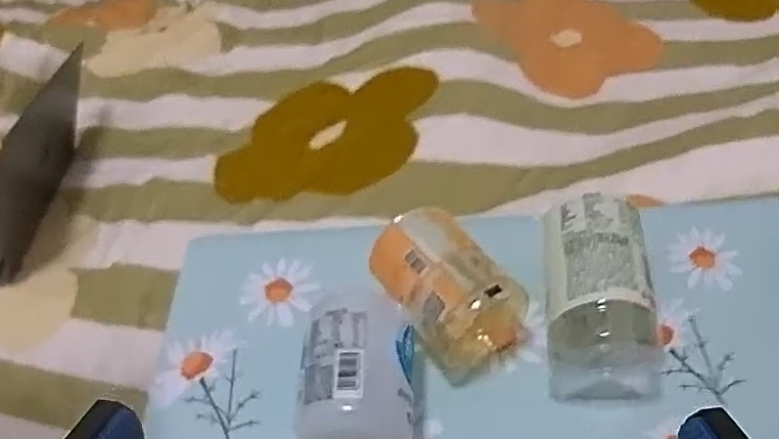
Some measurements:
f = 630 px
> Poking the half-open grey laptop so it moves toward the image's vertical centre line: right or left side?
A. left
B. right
A.
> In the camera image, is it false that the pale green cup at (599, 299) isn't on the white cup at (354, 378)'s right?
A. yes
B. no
A.
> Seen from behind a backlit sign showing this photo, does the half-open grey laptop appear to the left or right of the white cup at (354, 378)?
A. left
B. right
B.
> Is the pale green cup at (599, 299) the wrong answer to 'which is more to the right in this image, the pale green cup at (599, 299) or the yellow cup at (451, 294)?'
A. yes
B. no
B.
